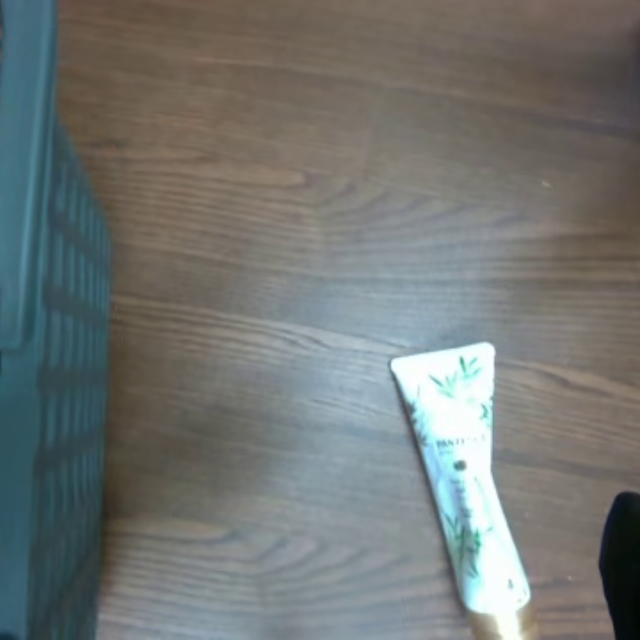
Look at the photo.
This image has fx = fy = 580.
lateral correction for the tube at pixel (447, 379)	right
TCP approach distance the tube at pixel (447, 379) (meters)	0.300
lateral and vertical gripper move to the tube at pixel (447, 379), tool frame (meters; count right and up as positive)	0.119, -0.159
